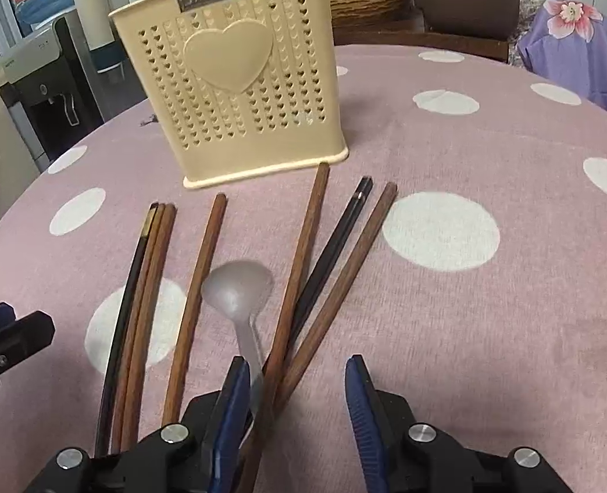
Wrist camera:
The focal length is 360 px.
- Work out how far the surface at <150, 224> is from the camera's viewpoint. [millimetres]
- 245 millimetres.
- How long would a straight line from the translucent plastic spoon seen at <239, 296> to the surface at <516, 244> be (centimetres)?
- 16.0 centimetres.
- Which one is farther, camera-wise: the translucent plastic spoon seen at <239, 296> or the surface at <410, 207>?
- The surface at <410, 207>.
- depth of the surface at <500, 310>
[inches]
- 6.0 inches.
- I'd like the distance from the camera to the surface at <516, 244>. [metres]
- 0.181 metres.
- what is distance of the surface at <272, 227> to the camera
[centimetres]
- 22.5 centimetres.
